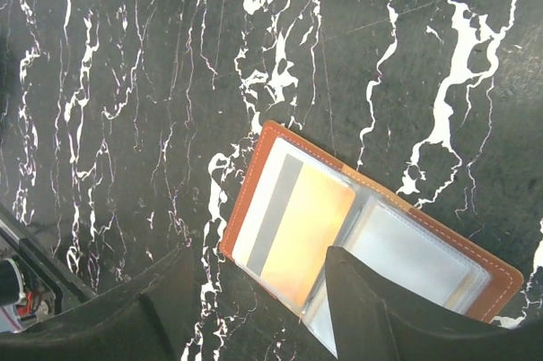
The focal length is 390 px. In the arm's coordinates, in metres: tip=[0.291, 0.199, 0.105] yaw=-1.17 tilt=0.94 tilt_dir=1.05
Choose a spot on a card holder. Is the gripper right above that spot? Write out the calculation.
Card holder: pixel (311, 205)
Going straight down, the gripper lands at: (345, 215)
Offset right in the picture ≈ -0.022 m
Offset up in the picture ≈ 0.003 m
Picture right, in the arm's axes = (cos(yaw), sin(yaw)) = (cos(-1.17), sin(-1.17)) = (0.390, -0.921)
Picture up, in the arm's axes = (-sin(yaw), cos(yaw)) = (0.921, 0.390)
Move = offset right × picture right + offset up × picture up = -0.022 × (0.390, -0.921) + 0.003 × (0.921, 0.390) = (-0.006, 0.021) m
Target = tip + move = (0.291, 0.199) + (-0.006, 0.021) = (0.285, 0.220) m
Length of the move = √((-0.006)² + 0.021²) = 0.022 m
Lined up (within 0.02 m)? 0.022 ≥ 0.02, so no
